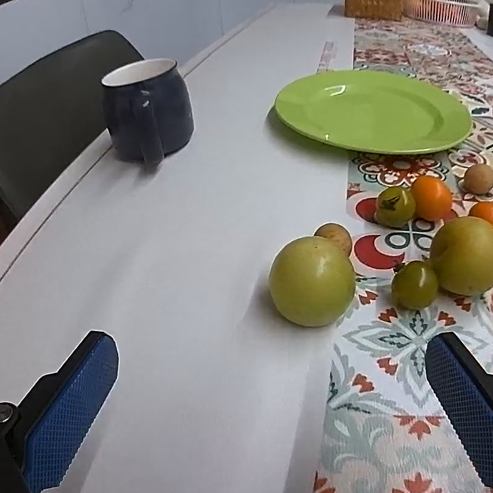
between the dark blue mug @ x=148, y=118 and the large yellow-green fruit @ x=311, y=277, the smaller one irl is the large yellow-green fruit.
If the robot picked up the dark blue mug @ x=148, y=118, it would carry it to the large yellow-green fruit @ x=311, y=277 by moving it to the right in the frame.
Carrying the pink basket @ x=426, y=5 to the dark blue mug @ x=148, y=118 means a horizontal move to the left in the frame.
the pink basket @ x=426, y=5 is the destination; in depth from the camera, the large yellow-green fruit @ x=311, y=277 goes farther
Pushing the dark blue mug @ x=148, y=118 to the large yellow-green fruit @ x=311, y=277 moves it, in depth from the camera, closer
